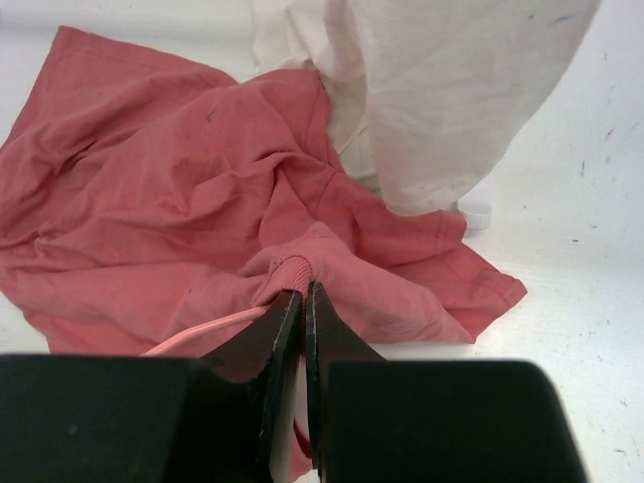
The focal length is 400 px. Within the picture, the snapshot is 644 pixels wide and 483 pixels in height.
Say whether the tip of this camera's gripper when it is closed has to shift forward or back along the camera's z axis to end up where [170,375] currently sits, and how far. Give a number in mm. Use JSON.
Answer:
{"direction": "back", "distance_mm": 116}

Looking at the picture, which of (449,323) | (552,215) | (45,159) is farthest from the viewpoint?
(45,159)

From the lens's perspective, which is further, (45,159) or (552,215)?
(45,159)

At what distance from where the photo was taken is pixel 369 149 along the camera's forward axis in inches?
14.67

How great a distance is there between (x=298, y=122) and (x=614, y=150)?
0.292 m

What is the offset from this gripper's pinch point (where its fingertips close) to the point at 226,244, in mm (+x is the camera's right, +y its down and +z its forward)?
(-77, -20, 195)

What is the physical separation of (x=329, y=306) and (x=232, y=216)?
24.2cm

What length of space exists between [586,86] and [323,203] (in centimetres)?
28.3

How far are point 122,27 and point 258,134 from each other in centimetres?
25.3

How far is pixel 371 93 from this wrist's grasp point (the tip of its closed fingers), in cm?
8.6

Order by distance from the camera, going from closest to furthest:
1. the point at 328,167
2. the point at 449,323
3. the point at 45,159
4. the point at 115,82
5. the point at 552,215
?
the point at 449,323, the point at 328,167, the point at 552,215, the point at 45,159, the point at 115,82

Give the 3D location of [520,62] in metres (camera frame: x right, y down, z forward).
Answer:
(0.074, -0.068, 0.145)

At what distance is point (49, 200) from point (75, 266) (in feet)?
0.253

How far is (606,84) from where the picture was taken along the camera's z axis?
1.223 feet

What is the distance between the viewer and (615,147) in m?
0.361

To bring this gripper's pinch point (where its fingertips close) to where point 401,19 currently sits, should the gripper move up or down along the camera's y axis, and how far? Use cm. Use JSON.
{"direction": "up", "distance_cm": 9.1}

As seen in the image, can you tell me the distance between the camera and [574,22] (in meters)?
0.125

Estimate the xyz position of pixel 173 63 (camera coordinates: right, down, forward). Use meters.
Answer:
(-0.159, -0.197, 0.418)

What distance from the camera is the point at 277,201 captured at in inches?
12.76

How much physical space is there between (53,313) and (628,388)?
50.5 centimetres

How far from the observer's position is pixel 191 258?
1.146ft

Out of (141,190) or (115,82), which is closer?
(141,190)

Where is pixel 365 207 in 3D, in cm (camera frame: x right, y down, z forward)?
(3.5, -3.2, 32.2)

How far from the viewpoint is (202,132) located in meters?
0.342

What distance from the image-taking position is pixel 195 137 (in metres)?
0.342

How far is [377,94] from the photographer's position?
16.1 cm

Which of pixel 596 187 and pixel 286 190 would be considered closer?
pixel 286 190
